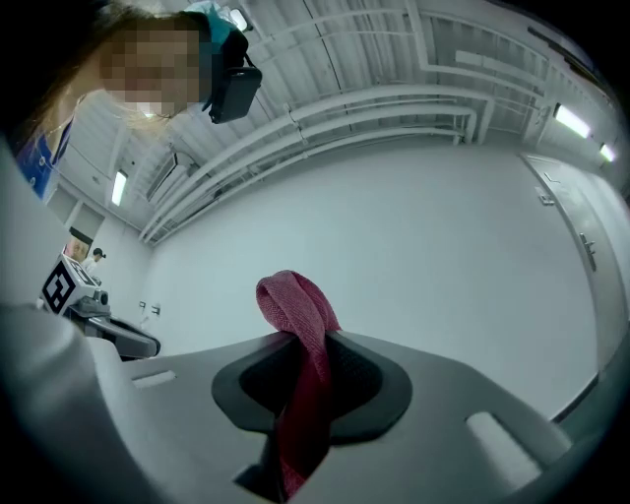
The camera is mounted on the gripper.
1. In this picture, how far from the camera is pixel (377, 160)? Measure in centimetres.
approx. 112.3 centimetres
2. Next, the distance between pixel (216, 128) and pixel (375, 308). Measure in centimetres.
approx. 221.9 centimetres
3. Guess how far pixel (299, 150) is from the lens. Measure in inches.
approx. 51.4 inches
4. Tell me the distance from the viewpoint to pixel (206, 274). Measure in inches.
approx. 52.1 inches
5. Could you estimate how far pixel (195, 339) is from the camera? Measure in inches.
approx. 40.0 inches
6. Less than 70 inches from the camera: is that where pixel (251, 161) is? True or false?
true
